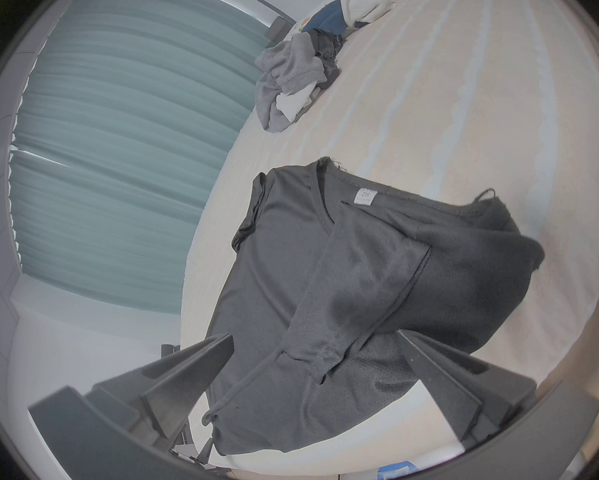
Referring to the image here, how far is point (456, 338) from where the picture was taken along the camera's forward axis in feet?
0.234

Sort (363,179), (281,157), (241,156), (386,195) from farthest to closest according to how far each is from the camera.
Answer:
(241,156) > (281,157) > (363,179) > (386,195)

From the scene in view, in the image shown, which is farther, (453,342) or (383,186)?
(383,186)

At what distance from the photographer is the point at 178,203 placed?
148.6cm

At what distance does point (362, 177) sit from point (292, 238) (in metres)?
0.112

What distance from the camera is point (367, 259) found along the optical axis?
0.442 feet

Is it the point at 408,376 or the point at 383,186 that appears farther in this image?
the point at 383,186

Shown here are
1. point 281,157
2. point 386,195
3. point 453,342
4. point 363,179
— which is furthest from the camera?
point 281,157

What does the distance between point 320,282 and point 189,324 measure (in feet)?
2.688

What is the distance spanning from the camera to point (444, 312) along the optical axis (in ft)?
0.267

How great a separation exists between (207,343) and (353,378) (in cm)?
11.0

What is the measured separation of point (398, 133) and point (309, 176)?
0.376ft

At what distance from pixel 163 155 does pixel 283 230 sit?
1639 mm

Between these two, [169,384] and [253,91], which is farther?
[253,91]

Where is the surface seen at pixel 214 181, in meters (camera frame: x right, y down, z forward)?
(-0.790, -0.542, 1.534)

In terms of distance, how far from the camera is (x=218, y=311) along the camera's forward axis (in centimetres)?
38.3

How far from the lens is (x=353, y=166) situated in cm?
18.5

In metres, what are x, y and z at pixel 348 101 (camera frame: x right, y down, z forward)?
(0.072, -0.212, 0.225)

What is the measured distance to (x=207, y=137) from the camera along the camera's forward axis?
129.8cm

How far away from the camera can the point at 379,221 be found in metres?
0.131

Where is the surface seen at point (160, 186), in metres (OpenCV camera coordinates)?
(-1.247, -0.483, 1.327)

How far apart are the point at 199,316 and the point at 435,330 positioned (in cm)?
67.2

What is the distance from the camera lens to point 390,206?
0.130 m
